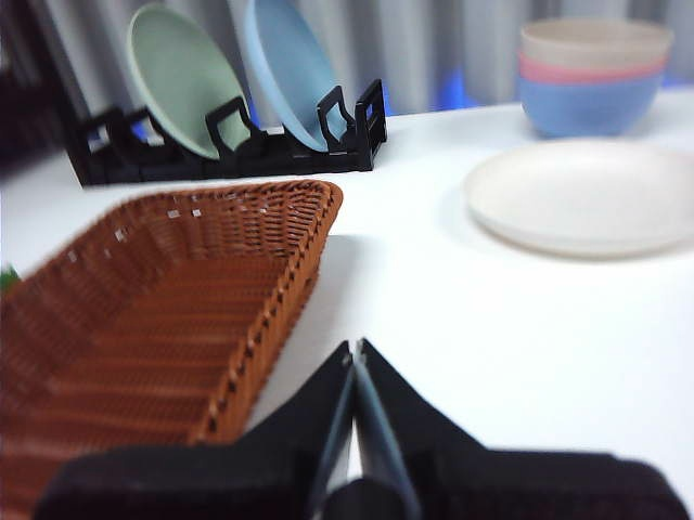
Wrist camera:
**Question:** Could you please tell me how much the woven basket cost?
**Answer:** I'm sorry, but the photo can't show what the basket cost.

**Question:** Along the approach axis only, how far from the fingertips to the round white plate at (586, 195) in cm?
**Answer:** ~31.9 centimetres

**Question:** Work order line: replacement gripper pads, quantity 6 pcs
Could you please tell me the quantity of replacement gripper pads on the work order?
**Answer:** The work order lists 6 pcs of replacement gripper pads.

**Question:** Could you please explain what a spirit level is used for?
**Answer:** A spirit level is used to check whether a surface is perfectly horizontal or vertical.

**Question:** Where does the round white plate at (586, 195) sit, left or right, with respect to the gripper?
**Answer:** right

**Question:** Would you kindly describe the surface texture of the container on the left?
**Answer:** It has a woven, wicker-like texture.

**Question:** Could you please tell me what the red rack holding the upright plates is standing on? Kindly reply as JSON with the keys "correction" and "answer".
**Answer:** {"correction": "The rack is black, not red.", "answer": "It is standing on a white surface."}

